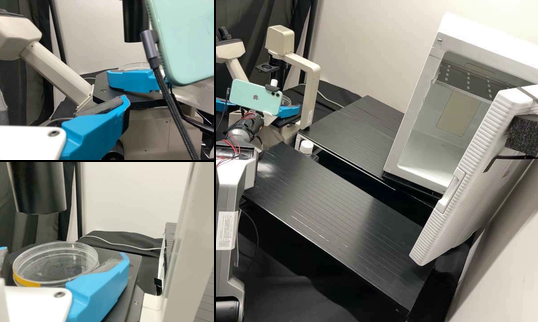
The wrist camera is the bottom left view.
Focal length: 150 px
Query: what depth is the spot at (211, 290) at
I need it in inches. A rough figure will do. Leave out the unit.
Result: 8
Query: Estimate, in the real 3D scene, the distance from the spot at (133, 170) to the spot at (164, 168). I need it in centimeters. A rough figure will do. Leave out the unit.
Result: 14
